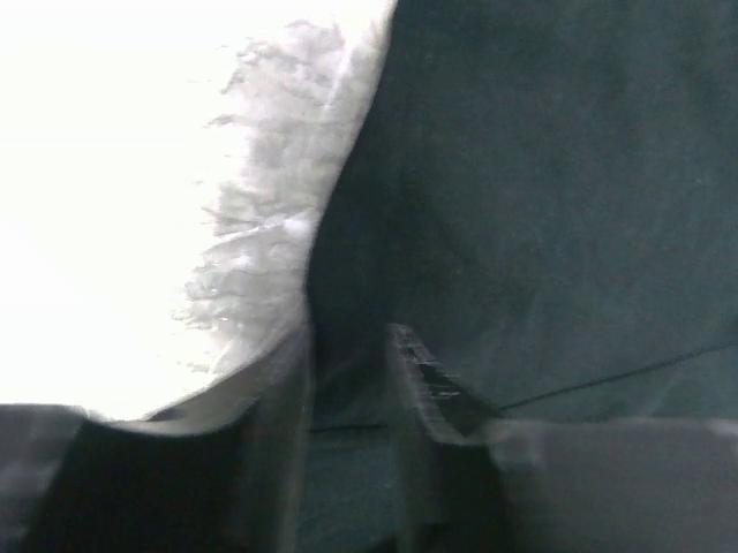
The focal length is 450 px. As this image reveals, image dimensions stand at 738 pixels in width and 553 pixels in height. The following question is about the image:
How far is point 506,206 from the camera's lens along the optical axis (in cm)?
15.7

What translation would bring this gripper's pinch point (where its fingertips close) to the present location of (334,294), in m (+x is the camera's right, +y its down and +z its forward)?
(-0.005, -0.013, 0.000)

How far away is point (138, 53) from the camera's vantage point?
11.3 centimetres

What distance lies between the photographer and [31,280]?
0.409 feet

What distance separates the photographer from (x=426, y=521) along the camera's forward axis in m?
0.060

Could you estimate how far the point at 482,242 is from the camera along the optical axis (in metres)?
0.158

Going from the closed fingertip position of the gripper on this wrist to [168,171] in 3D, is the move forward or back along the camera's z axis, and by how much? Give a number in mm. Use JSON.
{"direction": "back", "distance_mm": 25}

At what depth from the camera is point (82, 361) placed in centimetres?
13.7

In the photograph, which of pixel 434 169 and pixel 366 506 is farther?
pixel 366 506

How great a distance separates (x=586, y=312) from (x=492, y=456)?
0.569 feet

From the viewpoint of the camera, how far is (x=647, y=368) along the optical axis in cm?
20.9

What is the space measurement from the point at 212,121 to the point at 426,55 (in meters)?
0.064

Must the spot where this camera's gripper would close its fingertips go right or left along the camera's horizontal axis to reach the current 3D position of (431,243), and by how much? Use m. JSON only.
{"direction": "right", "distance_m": 0.028}

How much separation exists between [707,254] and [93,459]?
0.761 ft

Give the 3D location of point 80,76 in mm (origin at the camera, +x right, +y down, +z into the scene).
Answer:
(-71, -51, 111)

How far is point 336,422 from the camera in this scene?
0.166 m

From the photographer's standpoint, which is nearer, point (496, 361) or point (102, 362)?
point (102, 362)

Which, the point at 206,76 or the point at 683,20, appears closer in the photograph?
the point at 206,76

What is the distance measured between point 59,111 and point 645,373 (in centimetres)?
24.7

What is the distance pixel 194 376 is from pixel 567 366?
5.91 inches

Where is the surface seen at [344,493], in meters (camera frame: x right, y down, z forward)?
(-0.009, 0.086, 0.181)

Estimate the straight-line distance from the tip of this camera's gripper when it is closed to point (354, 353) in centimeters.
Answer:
1.2

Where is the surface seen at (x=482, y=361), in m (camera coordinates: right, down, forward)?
(0.046, 0.032, 0.179)

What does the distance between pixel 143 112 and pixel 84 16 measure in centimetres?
2.4

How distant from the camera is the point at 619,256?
0.180 m

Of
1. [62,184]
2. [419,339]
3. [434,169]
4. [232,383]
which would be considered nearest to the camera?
[232,383]

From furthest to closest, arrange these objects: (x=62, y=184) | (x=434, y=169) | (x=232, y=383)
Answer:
(x=434, y=169) > (x=62, y=184) > (x=232, y=383)
